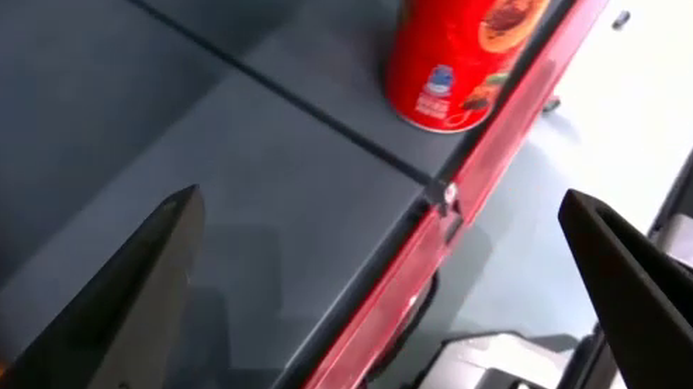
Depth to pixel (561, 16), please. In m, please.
0.321 meters

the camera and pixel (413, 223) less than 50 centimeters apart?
Yes

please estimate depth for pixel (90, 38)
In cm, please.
28.9 centimeters

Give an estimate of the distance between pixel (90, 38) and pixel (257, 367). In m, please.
0.224 meters

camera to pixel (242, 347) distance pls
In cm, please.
20.9 centimeters

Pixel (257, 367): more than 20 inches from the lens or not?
No

